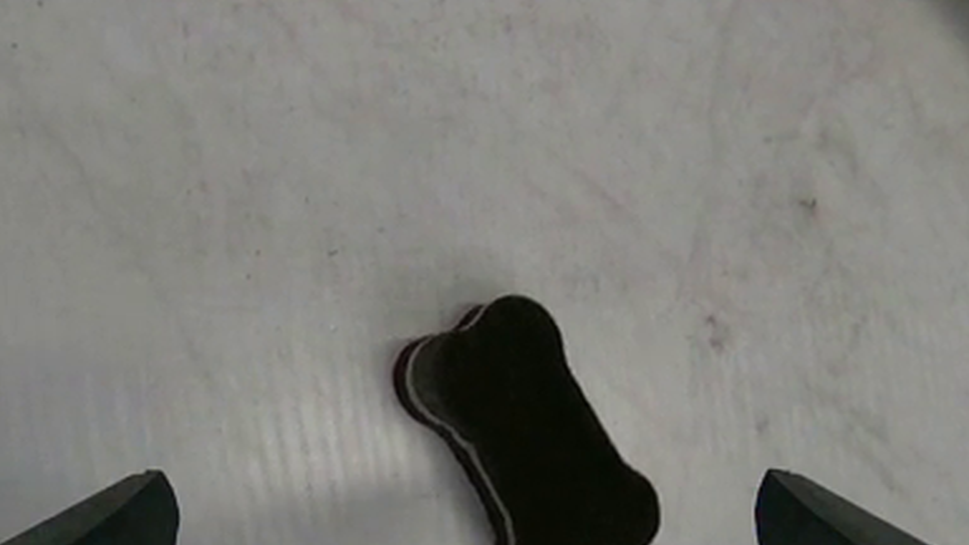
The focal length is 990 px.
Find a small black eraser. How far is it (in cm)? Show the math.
Position in the image: (528, 442)
Opposite edges: (471, 484), (593, 412)
Size in the image = √((593 − 471)² + (484 − 412)²) = 142 px
True size ≈ 3.4 cm
Distance from the camera = focal length × true size / size in the image = 990 × 3.4 / 142 = 23.7 cm
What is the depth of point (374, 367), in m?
0.243
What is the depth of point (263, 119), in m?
0.239
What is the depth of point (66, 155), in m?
0.225
